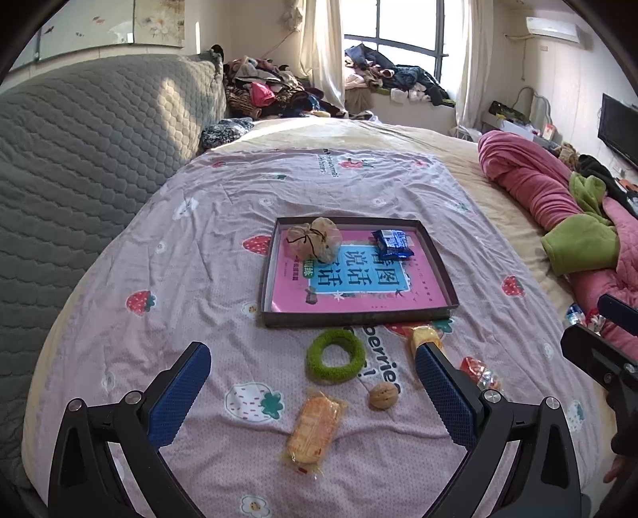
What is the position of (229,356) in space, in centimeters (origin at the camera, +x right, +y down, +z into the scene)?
(-11.4, 11.1, 30.3)

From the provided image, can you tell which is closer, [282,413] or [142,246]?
[282,413]

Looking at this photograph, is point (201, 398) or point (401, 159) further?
point (401, 159)

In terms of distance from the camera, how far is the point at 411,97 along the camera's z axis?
2050mm

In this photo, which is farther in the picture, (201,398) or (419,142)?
(419,142)

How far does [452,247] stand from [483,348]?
9.64 inches

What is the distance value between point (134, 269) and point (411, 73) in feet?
10.105

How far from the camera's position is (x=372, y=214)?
1.754 ft

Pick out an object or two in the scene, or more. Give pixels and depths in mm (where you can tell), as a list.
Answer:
- rolled pink blanket [530,179]
- blue snack packet [393,243]: 438 mm
- tan drawstring pouch [315,239]: 421 mm

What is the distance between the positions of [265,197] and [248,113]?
1.247 metres

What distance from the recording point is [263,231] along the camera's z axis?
19.64 inches

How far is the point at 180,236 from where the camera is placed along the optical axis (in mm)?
482

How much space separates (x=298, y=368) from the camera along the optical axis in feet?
0.982

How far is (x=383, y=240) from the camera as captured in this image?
0.444 meters

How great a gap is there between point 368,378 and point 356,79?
8.891 feet

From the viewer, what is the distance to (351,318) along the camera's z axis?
1.110 feet

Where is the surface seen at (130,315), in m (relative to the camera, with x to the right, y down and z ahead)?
(-0.315, 0.072, 0.329)

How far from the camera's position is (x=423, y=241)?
1.524 feet
